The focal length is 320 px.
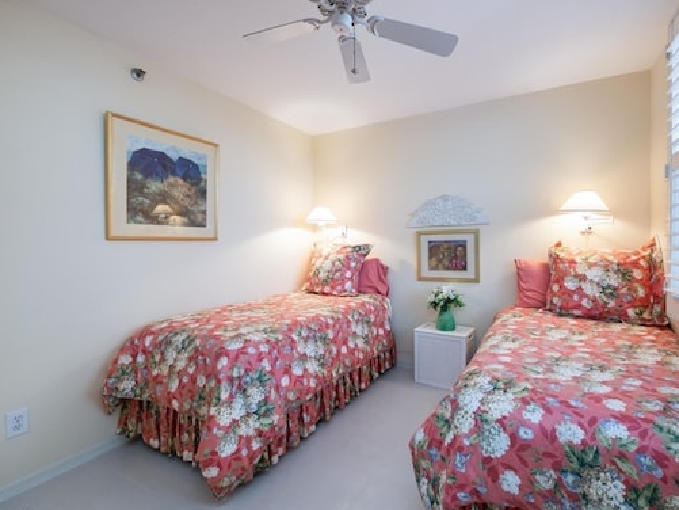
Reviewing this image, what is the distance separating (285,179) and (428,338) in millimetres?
2090

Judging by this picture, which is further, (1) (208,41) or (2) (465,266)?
(2) (465,266)

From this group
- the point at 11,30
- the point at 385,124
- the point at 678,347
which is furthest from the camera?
the point at 385,124

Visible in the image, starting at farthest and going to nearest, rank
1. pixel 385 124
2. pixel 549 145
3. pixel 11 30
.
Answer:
pixel 385 124
pixel 549 145
pixel 11 30

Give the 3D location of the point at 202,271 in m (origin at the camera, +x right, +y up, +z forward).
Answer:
(-1.04, -0.13, 2.64)

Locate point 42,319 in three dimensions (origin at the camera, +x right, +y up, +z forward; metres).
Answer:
(-1.54, -0.34, 1.88)

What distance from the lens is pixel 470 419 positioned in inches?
39.9

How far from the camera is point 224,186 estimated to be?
2.80m

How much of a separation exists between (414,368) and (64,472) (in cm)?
240

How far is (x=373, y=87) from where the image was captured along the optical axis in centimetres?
253

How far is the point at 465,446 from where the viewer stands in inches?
39.0

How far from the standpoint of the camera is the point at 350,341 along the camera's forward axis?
243cm

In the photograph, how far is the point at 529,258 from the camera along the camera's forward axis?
2536 mm

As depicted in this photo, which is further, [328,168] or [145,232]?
[328,168]

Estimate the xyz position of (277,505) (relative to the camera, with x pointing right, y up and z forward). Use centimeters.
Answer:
(-28, -116, 155)

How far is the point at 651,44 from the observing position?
5.92 feet

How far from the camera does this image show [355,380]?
2.56m

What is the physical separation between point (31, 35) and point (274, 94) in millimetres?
1384

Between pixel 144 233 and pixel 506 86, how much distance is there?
2872 mm

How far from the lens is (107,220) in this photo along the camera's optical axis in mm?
2105

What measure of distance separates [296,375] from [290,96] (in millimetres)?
2189

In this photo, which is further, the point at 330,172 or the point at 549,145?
the point at 330,172

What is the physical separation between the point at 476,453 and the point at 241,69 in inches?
103
